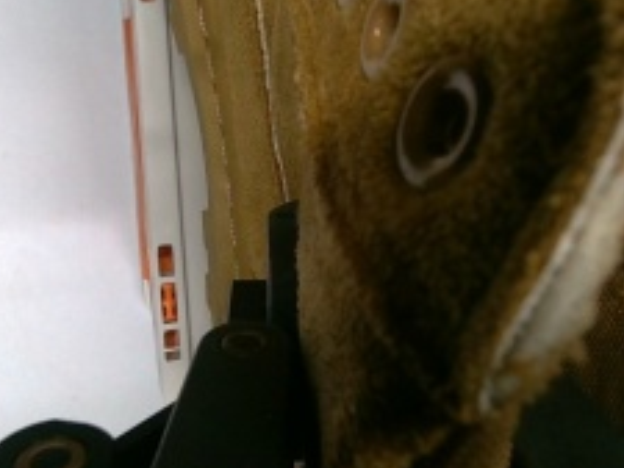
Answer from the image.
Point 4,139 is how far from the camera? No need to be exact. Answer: Approx. 32cm.
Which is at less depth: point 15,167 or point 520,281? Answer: Point 520,281.
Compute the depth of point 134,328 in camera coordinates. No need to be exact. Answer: Approx. 35cm.
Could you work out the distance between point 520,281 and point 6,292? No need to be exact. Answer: Approx. 33cm.
